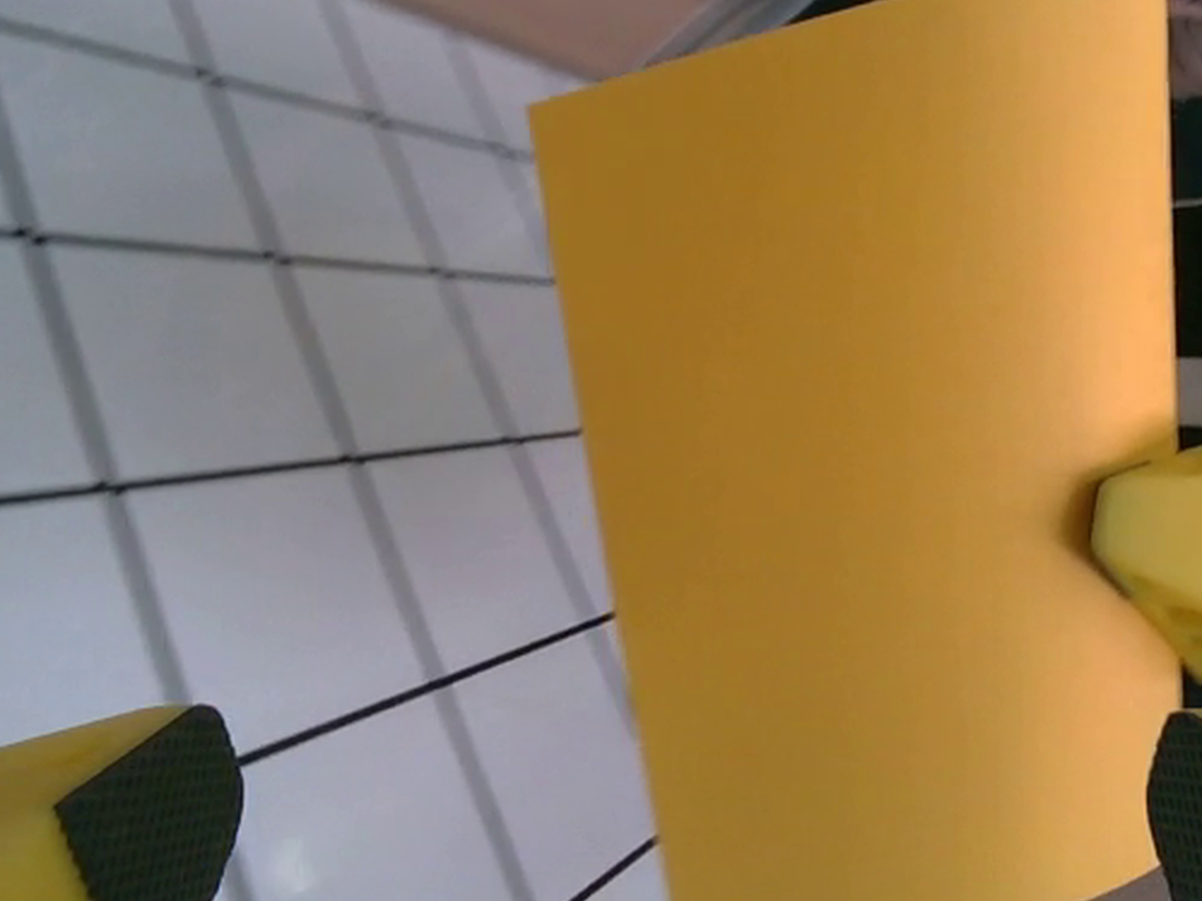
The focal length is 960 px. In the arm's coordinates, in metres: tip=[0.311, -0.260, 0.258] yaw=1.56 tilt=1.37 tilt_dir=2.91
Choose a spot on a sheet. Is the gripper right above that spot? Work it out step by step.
Sheet: pixel (878, 449)
Going straight down, the gripper lands: below the picture
Offset right in the picture: about 0.051 m
Offset up in the picture: about 0.079 m
Picture right, in the arm's axes = (cos(yaw), sin(yaw)) = (cos(1.56), sin(1.56)) = (0.011, 1.000)
Picture up, in the arm's axes = (-sin(yaw), cos(yaw)) = (-1.000, 0.011)
Move = offset right * picture right + offset up * picture up = 0.051 * (0.011, 1.000) + 0.079 * (-1.000, 0.011) = (-0.078, 0.052) m
New position = tip + move = (0.311, -0.260) + (-0.078, 0.052) = (0.233, -0.208) m
Length of the move = sqrt((-0.078)^2 + 0.052^2) = 0.094 m
Lined up (within 0.02 m)? 0.094 >= 0.02, so no
